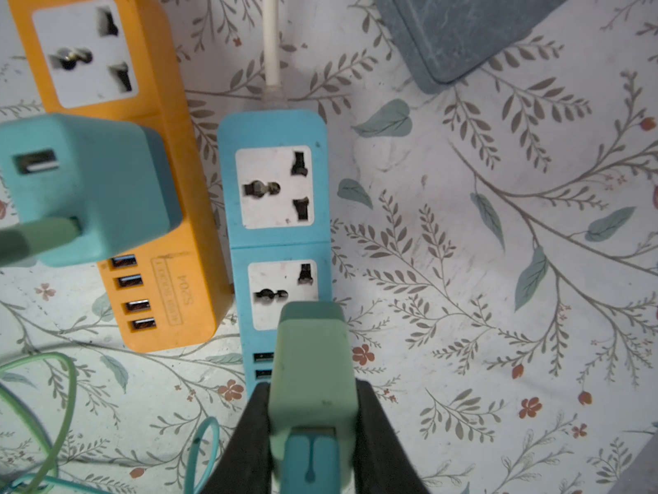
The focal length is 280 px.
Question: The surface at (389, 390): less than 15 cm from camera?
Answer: No

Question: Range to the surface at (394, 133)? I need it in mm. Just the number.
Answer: 154

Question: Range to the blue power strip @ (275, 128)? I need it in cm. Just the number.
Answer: 11.9

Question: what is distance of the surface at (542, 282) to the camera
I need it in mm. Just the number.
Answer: 184

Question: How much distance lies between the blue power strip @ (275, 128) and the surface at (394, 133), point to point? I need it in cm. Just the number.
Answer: 6.9

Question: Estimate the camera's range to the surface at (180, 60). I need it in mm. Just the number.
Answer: 135

